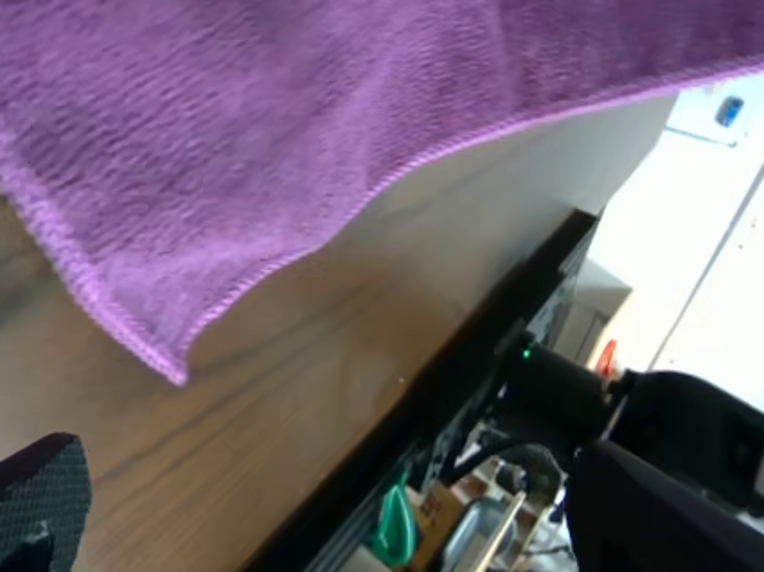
The fingertips would draw even with the cloth at [281, 96] after a forward move of 0.064 metres.
In the gripper's camera frame, the direction toward the cloth at [281, 96] is up.
To line the gripper up with the cloth at [281, 96], it needs to move 0.009 metres to the left.
